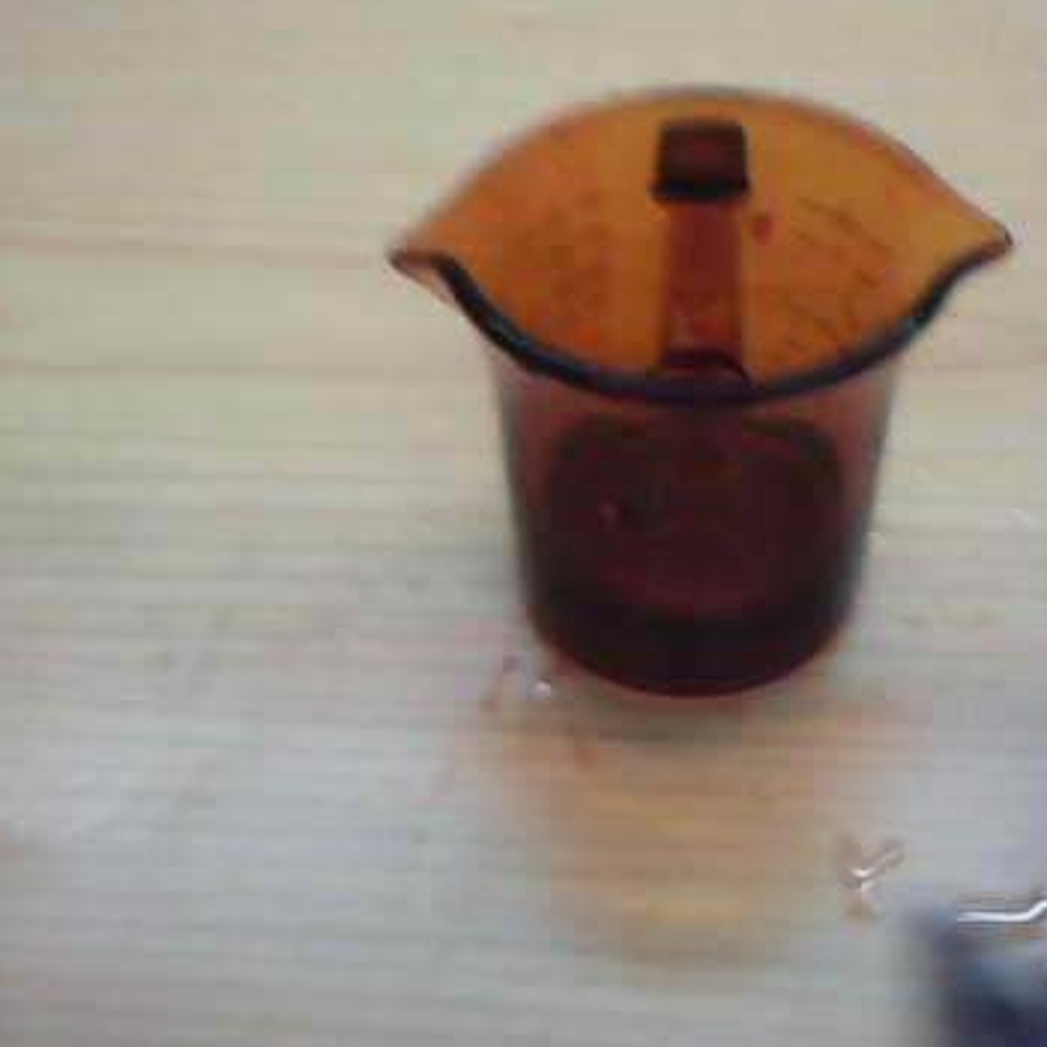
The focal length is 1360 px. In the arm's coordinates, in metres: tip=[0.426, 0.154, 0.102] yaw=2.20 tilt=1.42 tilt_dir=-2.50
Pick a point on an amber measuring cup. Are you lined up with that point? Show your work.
Amber measuring cup: pixel (698, 414)
Where the gripper would land if it went straight down: below the picture
Error right in the picture ~ 0.020 m
Error up in the picture ~ 0.062 m
Picture right, in the arm's axes = (cos(yaw), sin(yaw)) = (cos(2.20), sin(2.20)) = (-0.589, 0.808)
Picture up, in the arm's axes = (-sin(yaw), cos(yaw)) = (-0.808, -0.589)
Move = error right * picture right + error up * picture up = 0.020 * (-0.589, 0.808) + 0.062 * (-0.808, -0.589) = (-0.062, -0.020) m
New position = tip + move = (0.426, 0.154) + (-0.062, -0.020) = (0.364, 0.134) m
Length of the move = sqrt((-0.062)**2 + (-0.020)**2) = 0.065 m
Lined up (within 0.02 m)? 0.065 >= 0.02, so no
